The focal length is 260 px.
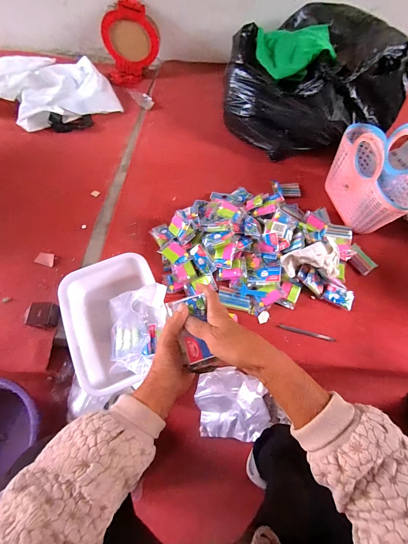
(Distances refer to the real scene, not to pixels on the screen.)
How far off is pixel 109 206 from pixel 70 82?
0.607 m

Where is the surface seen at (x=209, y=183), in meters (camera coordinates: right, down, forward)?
(0.017, -0.289, 0.861)

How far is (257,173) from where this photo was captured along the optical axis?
0.865 metres

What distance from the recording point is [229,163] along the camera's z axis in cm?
88.2

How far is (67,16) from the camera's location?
3.618ft

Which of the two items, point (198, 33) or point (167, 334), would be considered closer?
point (167, 334)

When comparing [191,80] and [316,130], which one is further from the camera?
[191,80]

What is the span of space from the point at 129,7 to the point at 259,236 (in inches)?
39.83

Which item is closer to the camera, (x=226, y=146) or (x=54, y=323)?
(x=54, y=323)

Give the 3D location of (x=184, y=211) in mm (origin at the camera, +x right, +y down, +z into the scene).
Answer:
(-55, -171, 744)

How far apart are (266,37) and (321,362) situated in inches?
37.58

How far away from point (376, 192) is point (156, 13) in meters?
1.043

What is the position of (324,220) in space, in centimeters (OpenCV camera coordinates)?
(35.0, -15.0, 76.0)

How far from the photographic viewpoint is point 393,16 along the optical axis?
1.062 m

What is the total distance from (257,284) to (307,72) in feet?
1.981

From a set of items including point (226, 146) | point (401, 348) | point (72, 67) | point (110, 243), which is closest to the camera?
point (401, 348)

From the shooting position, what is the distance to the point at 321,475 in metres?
0.259

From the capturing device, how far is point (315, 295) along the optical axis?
2.230 ft

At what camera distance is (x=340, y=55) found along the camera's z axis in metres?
0.829

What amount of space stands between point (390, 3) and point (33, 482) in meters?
1.744

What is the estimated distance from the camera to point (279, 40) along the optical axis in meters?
0.771

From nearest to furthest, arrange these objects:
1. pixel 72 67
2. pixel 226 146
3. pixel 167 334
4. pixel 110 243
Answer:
1. pixel 167 334
2. pixel 110 243
3. pixel 226 146
4. pixel 72 67

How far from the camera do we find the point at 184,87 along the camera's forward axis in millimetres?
1073
